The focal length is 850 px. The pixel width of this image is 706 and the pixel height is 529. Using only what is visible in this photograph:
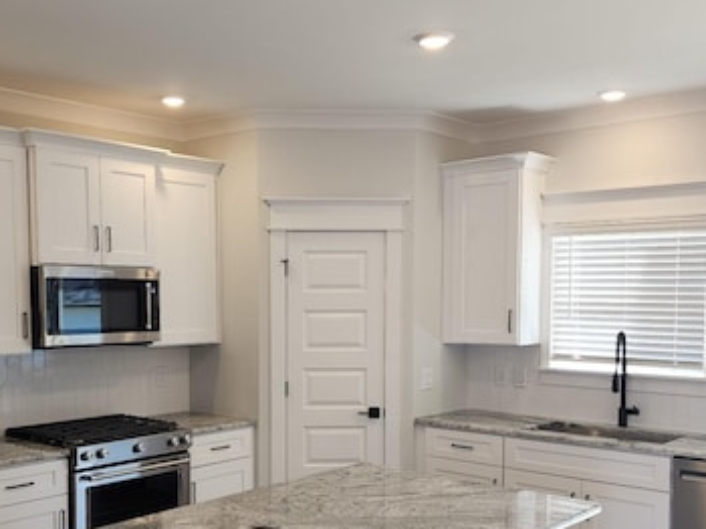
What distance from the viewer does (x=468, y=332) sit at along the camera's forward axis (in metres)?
5.19

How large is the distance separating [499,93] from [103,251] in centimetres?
225

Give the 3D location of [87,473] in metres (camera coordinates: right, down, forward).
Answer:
(-1.27, 1.00, 3.93)

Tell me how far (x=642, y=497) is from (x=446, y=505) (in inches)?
70.0

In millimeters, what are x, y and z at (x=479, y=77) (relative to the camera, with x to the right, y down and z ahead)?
(602, -893, 4296)

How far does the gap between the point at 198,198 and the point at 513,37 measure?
2.14 meters

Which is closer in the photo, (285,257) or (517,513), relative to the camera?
(517,513)

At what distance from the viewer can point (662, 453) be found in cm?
424

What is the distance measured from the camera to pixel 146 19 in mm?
3302

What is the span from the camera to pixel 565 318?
17.1 feet

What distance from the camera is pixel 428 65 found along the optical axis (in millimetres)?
4048

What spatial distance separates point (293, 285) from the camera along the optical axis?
4957 millimetres

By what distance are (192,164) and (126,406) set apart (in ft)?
4.83

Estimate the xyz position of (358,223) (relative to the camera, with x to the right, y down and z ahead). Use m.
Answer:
(0.02, -0.23, 5.01)

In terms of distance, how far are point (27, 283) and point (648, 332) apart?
337 cm

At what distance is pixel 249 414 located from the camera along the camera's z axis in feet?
16.2

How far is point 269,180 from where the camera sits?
497cm

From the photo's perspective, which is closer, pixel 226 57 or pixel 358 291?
pixel 226 57

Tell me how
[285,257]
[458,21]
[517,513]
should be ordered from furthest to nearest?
[285,257] > [458,21] > [517,513]

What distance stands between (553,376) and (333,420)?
1360 mm

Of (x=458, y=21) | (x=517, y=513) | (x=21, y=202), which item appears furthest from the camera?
(x=21, y=202)

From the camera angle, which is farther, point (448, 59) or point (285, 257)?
point (285, 257)

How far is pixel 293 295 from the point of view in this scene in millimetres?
4951
